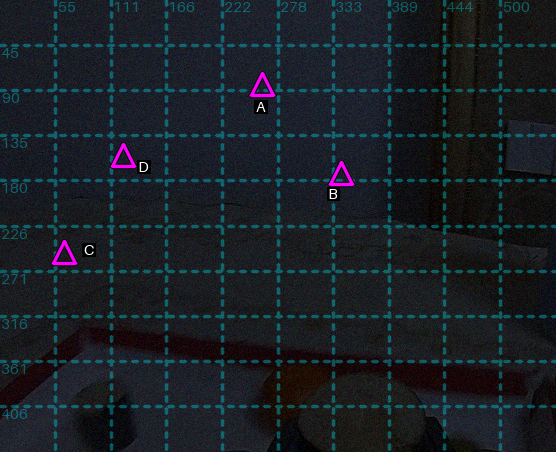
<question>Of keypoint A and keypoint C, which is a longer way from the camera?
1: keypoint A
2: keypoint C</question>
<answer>1</answer>
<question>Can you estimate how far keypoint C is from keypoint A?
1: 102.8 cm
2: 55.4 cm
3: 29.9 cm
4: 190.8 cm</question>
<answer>2</answer>
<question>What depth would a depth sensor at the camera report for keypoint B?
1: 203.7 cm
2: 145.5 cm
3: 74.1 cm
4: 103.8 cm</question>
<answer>4</answer>
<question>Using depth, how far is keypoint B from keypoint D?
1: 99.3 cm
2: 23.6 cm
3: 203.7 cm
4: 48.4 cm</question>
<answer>4</answer>
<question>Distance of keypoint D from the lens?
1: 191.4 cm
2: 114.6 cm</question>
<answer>2</answer>
